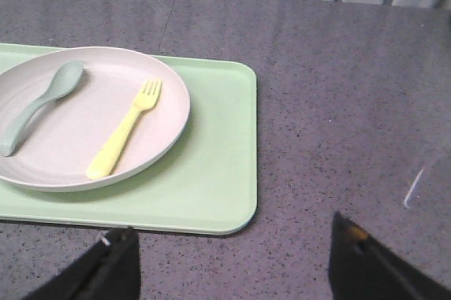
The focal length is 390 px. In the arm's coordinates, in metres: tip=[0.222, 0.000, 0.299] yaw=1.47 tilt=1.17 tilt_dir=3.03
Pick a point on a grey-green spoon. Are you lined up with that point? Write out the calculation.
Grey-green spoon: at (66, 77)
Spot straight below the gripper: below the picture
Error right in the picture ≈ -0.186 m
Error up in the picture ≈ 0.327 m
Picture right, in the arm's axes = (cos(yaw), sin(yaw)) = (cos(1.47), sin(1.47)) = (0.101, 0.995)
Picture up, in the arm's axes = (-sin(yaw), cos(yaw)) = (-0.995, 0.101)
Move = error right × picture right + error up × picture up = -0.186 × (0.101, 0.995) + 0.327 × (-0.995, 0.101) = (-0.344, -0.152) m
New position = tip + move = (0.222, 0.000) + (-0.344, -0.152) = (-0.122, -0.152) m
Length of the move = √((-0.344)² + (-0.152)²) = 0.376 m
Lined up (within 0.02 m)? 0.376 ≥ 0.02, so no
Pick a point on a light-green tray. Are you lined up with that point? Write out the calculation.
Light-green tray: at (199, 190)
Spot straight below the gripper: below the picture
Error right in the picture ≈ -0.024 m
Error up in the picture ≈ 0.177 m
Picture right, in the arm's axes = (cos(yaw), sin(yaw)) = (cos(1.47), sin(1.47)) = (0.101, 0.995)
Picture up, in the arm's axes = (-sin(yaw), cos(yaw)) = (-0.995, 0.101)
Move = error right × picture right + error up × picture up = -0.024 × (0.101, 0.995) + 0.177 × (-0.995, 0.101) = (-0.179, -0.006) m
New position = tip + move = (0.222, 0.000) + (-0.179, -0.006) = (0.043, -0.006) m
Length of the move = √((-0.179)² + (-0.006)²) = 0.179 m
Lined up (within 0.02 m)? 0.179 ≥ 0.02, so no
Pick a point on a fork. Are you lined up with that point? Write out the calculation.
Fork: at (105, 160)
Spot straight below the gripper: below the picture
Error right in the picture ≈ -0.120 m
Error up in the picture ≈ 0.209 m
Picture right, in the arm's axes = (cos(yaw), sin(yaw)) = (cos(1.47), sin(1.47)) = (0.101, 0.995)
Picture up, in the arm's axes = (-sin(yaw), cos(yaw)) = (-0.995, 0.101)
Move = error right × picture right + error up × picture up = -0.120 × (0.101, 0.995) + 0.209 × (-0.995, 0.101) = (-0.220, -0.098) m
New position = tip + move = (0.222, 0.000) + (-0.220, -0.098) = (0.002, -0.098) m
Length of the move = √((-0.220)² + (-0.098)²) = 0.241 m
Lined up (within 0.02 m)? 0.241 ≥ 0.02, so no
